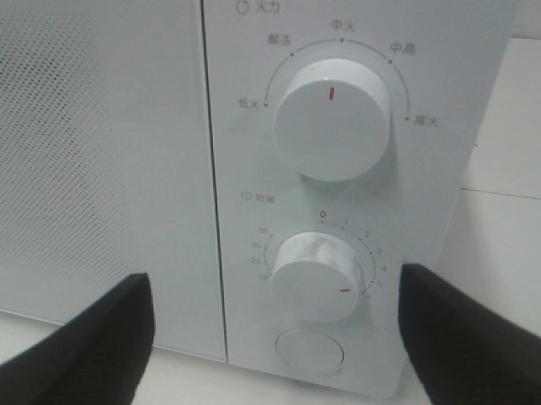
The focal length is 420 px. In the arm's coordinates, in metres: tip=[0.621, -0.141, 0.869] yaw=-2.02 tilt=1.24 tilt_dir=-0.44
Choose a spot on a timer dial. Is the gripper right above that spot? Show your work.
Timer dial: at (317, 277)
Where the gripper would land: below the picture
Offset right in the picture ≈ 0.019 m
Offset up in the picture ≈ 0.032 m
Picture right, in the arm's axes = (cos(yaw), sin(yaw)) = (cos(-2.02), sin(-2.02)) = (-0.434, -0.901)
Picture up, in the arm's axes = (-sin(yaw), cos(yaw)) = (0.901, -0.434)
Move = offset right * picture right + offset up * picture up = 0.019 * (-0.434, -0.901) + 0.032 * (0.901, -0.434) = (0.021, -0.031) m
New position = tip + move = (0.621, -0.141) + (0.021, -0.031) = (0.642, -0.172) m
Length of the move = sqrt(0.021^2 + (-0.031)^2) = 0.037 m
Lined up (within 0.02 m)? 0.037 >= 0.02, so no
